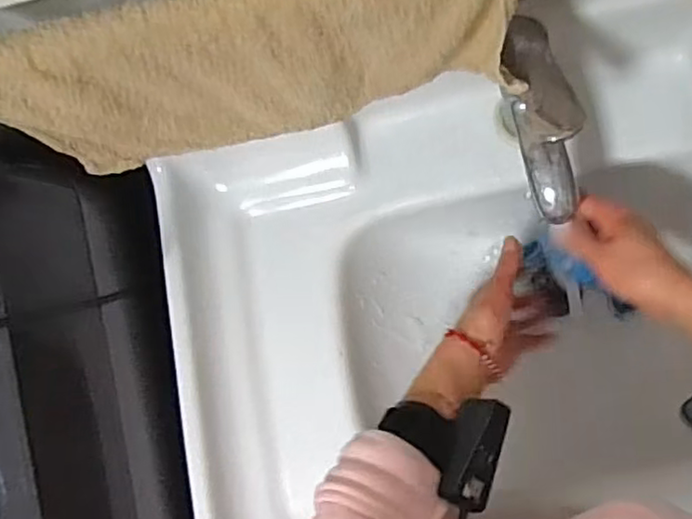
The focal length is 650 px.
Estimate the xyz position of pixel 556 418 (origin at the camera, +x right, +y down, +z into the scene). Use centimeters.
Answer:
(21.6, 16.2, 63.1)

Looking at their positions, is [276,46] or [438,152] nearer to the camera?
[276,46]

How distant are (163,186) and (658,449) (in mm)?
546

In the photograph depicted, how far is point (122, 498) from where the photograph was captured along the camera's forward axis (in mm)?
604

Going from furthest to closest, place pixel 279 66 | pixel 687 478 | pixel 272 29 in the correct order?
pixel 687 478, pixel 279 66, pixel 272 29

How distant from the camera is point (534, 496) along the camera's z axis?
23.89 inches

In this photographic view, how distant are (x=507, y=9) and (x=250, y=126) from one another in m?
0.212

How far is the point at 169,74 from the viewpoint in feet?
1.281

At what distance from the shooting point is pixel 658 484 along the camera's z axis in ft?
1.927

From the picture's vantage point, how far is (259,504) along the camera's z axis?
62.4 centimetres

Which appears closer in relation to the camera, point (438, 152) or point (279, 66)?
point (279, 66)

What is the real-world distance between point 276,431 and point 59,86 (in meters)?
0.377

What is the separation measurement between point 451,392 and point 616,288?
0.144 meters

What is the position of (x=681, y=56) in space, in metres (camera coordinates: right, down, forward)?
(0.309, -0.188, 0.556)

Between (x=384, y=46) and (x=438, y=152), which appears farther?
(x=438, y=152)

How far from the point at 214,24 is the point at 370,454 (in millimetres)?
265

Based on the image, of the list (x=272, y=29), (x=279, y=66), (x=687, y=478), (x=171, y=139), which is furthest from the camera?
(x=687, y=478)

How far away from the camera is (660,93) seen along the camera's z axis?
57.6 centimetres

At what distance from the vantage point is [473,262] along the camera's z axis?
2.331 ft

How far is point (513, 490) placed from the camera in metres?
0.610

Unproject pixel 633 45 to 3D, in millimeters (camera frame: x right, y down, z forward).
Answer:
(271, -202, 574)

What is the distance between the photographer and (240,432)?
0.633 metres

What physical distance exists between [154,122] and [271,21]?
136mm
